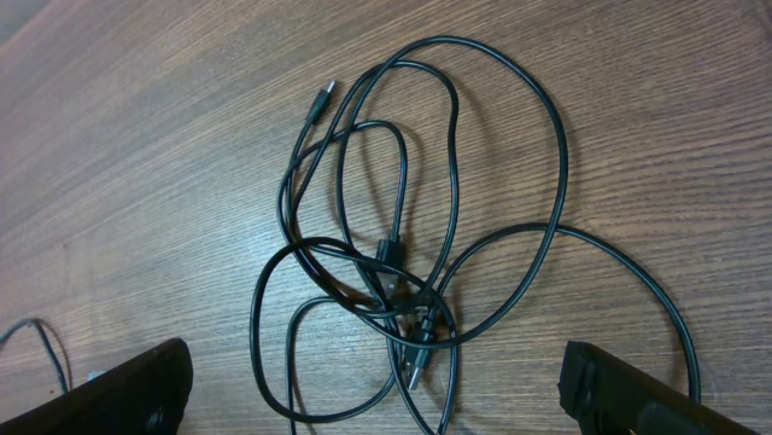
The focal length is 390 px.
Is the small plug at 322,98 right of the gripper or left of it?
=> Left.
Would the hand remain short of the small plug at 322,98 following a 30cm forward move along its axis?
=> No.
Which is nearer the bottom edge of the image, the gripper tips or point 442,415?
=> Point 442,415.
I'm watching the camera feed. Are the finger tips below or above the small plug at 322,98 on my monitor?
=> Below.
